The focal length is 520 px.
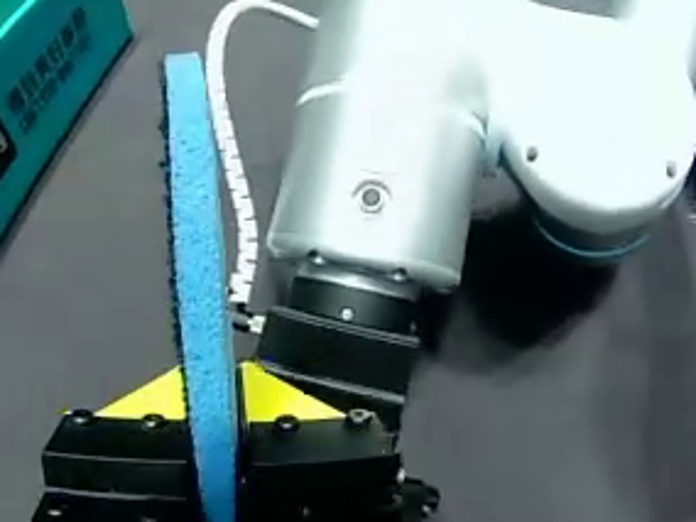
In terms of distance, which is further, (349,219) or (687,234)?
(687,234)

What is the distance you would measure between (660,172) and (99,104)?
496 mm

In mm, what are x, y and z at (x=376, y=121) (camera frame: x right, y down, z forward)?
(13, -59, 216)

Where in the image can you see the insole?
[194,207]

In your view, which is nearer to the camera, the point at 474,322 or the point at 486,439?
the point at 486,439

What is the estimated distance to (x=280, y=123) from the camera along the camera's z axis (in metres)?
0.46

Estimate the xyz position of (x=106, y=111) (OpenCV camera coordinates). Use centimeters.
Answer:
(-24.1, -14.8, 46.6)

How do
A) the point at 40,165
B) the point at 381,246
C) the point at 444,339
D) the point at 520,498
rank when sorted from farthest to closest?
1. the point at 40,165
2. the point at 444,339
3. the point at 520,498
4. the point at 381,246

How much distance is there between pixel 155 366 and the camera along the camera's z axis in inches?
13.48

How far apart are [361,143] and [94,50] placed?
1.282ft

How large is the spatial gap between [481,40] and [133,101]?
379mm

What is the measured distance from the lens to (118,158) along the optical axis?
435 mm

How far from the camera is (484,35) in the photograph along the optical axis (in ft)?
0.74

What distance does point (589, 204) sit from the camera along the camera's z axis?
21.1cm

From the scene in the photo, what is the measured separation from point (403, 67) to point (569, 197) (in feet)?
0.31

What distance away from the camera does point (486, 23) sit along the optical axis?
8.96 inches

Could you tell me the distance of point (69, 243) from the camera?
0.39 m

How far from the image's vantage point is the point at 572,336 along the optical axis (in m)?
0.37
